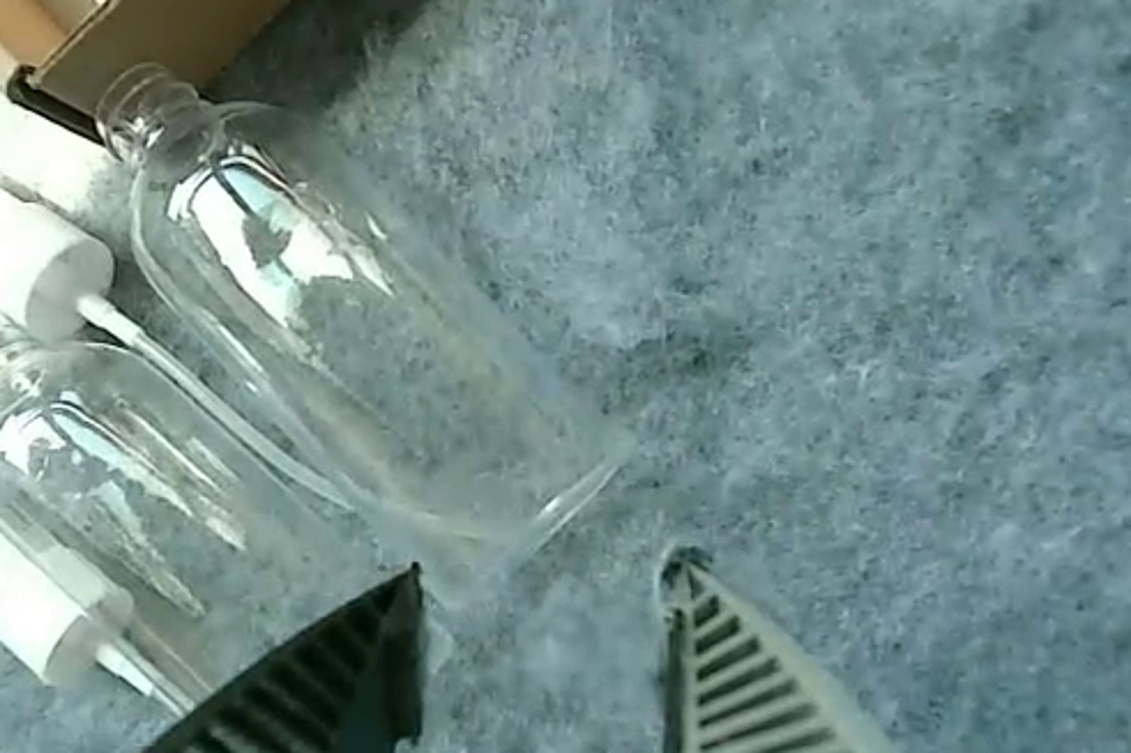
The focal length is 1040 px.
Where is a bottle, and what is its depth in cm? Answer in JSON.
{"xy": [362, 346], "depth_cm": 20.4}
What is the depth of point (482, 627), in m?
0.199
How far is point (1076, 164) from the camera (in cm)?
17.6
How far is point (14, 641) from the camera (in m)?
0.201
